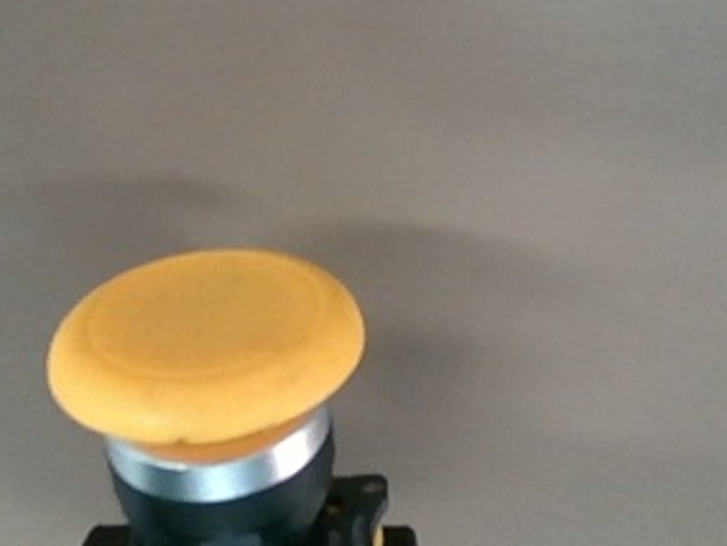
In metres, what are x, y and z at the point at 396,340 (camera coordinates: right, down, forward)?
(0.006, 0.012, 0.174)

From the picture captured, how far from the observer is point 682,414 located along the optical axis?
18.0 centimetres

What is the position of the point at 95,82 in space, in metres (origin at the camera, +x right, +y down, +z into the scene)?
(-0.042, -0.030, 0.152)

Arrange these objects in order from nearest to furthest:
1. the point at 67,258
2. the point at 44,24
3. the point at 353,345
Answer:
the point at 353,345, the point at 44,24, the point at 67,258

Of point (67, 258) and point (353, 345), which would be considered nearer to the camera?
point (353, 345)

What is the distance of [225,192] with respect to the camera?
6.33 inches

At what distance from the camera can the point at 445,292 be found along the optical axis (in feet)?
0.55

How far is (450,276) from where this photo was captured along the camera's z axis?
16.8 centimetres

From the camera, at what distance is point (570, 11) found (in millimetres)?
145

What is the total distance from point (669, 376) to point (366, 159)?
0.07 metres

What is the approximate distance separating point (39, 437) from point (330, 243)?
0.07m

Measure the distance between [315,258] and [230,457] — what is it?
2.33 inches

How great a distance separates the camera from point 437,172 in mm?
158

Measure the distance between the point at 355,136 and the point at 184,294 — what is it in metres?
0.04

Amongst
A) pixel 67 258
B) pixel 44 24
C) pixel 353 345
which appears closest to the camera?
pixel 353 345

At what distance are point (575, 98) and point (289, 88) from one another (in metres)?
0.04

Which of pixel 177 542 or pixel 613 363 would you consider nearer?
pixel 177 542

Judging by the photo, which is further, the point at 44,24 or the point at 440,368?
the point at 440,368

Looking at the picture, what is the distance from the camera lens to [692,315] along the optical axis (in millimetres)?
170

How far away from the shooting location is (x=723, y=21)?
0.14 meters

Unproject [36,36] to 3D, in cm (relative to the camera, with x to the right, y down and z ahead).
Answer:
(-5.1, -3.7, 14.8)

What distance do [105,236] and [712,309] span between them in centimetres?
10.3

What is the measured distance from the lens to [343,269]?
167 millimetres
